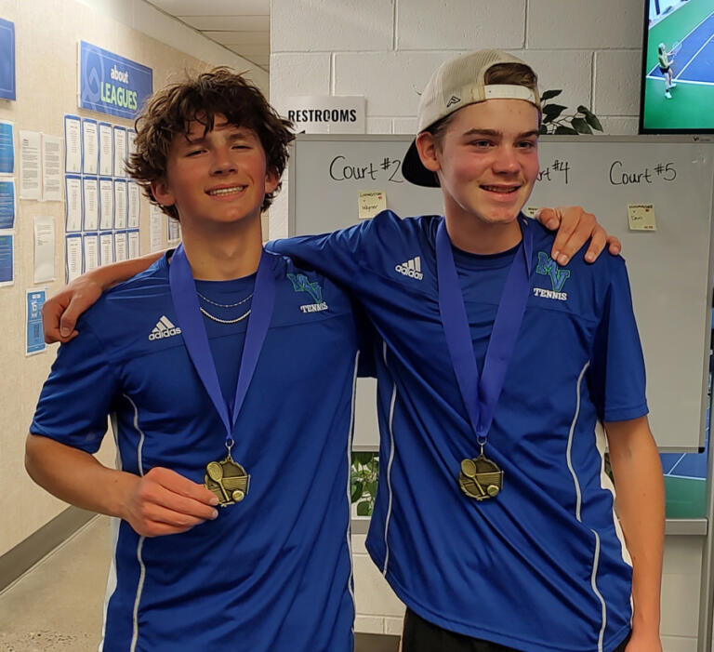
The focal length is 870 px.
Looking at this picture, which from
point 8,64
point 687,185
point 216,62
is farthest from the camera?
point 216,62

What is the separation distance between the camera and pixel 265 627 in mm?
1311

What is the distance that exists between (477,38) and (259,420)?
2.06 meters

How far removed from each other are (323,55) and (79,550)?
2757 mm

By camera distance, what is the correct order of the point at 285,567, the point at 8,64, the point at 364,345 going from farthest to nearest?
the point at 8,64 → the point at 364,345 → the point at 285,567

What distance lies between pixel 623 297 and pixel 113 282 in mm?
839

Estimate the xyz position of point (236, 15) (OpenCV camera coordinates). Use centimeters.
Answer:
(-81, -209, 586)

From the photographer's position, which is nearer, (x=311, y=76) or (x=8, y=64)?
(x=311, y=76)

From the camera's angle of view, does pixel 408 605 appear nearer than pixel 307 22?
Yes

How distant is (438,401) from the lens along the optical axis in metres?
1.39

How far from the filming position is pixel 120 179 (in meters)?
4.91

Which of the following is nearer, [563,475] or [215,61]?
[563,475]

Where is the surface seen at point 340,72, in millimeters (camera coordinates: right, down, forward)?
(-56, -878, 3018)

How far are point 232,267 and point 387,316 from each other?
0.88 feet

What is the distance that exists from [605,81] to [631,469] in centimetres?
193

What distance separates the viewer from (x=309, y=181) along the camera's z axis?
2666mm

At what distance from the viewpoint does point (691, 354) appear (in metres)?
2.66

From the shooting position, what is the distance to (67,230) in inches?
168

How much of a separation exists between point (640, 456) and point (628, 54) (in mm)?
1971

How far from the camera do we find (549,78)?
9.78 feet

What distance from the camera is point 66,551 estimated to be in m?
4.34

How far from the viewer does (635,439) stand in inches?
55.5

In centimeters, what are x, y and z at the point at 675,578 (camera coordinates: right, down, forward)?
(113, 90, 309)
